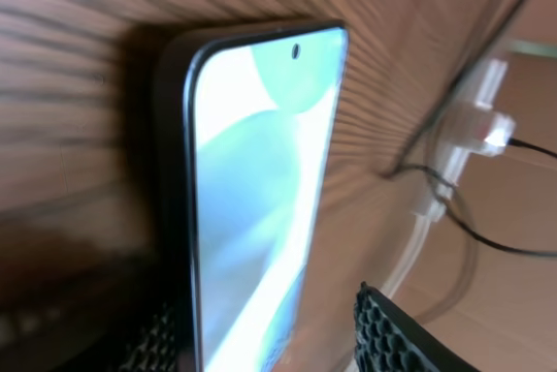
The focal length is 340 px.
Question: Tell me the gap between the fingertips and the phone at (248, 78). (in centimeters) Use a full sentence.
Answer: Measured from the fingertips, the phone at (248, 78) is 6.2 cm away.

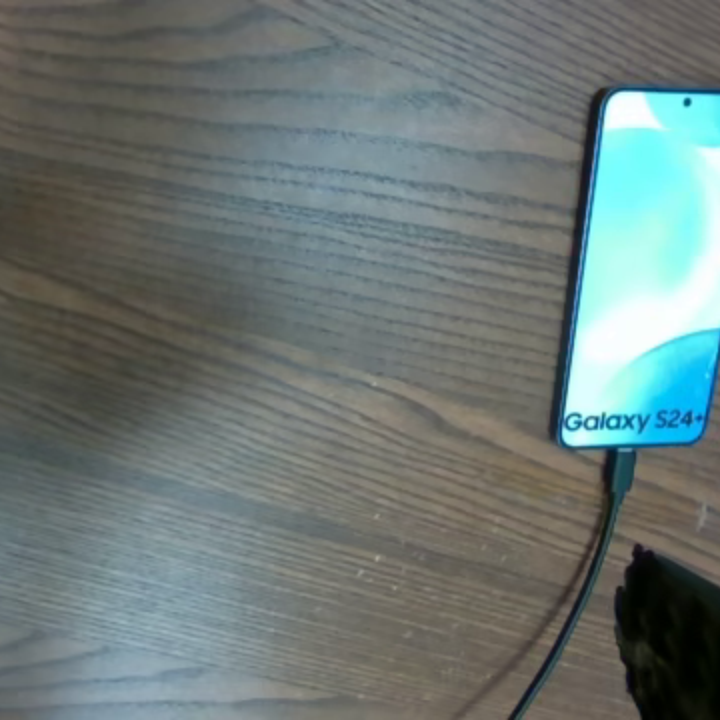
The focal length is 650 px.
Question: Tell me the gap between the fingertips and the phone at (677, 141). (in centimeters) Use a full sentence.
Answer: Measured from the fingertips, the phone at (677, 141) is 27.3 cm away.

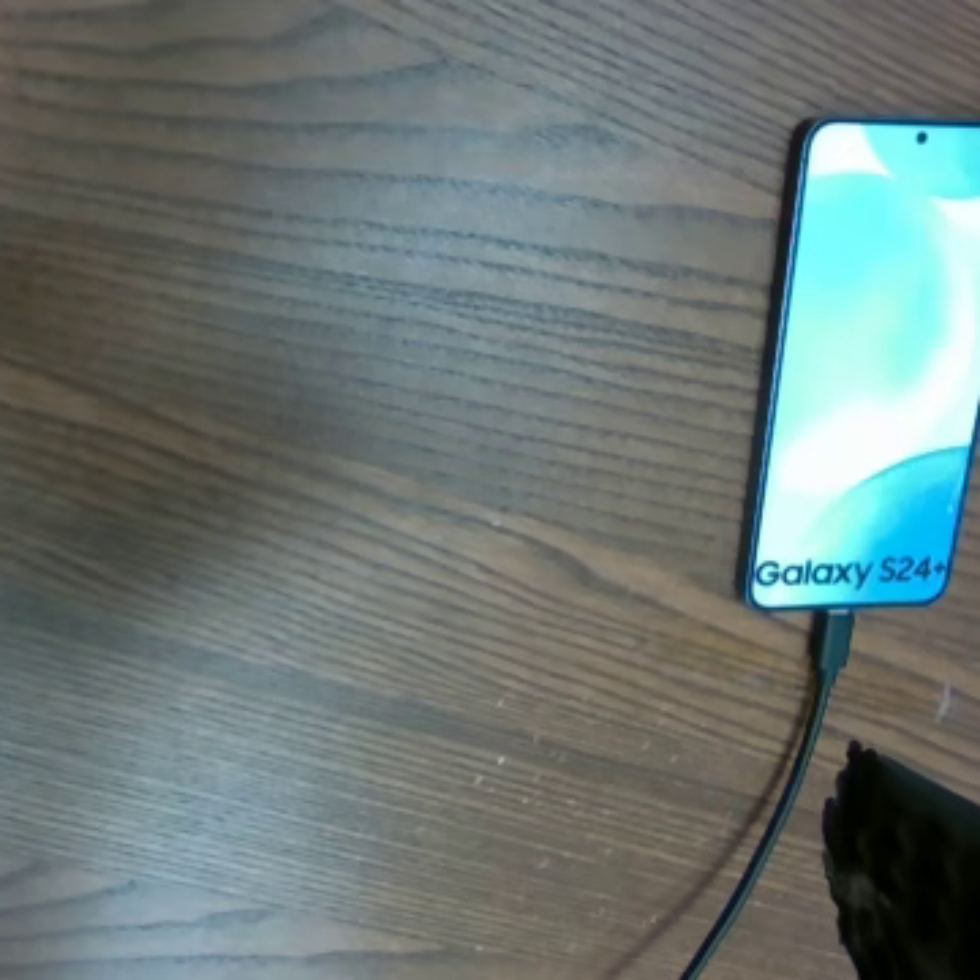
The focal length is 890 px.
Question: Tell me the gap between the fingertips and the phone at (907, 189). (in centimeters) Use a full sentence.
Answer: Measured from the fingertips, the phone at (907, 189) is 27.3 cm away.

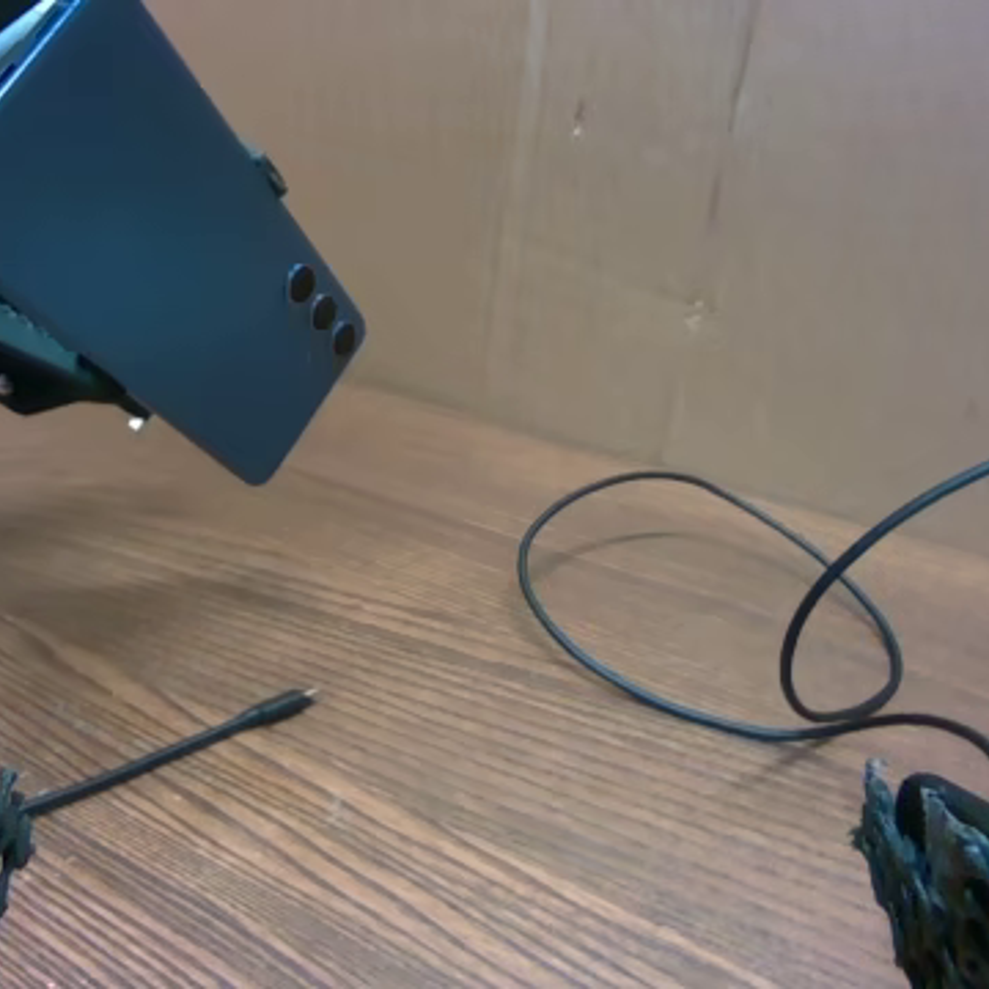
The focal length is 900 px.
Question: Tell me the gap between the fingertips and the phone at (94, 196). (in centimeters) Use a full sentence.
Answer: Measured from the fingertips, the phone at (94, 196) is 19.4 cm away.

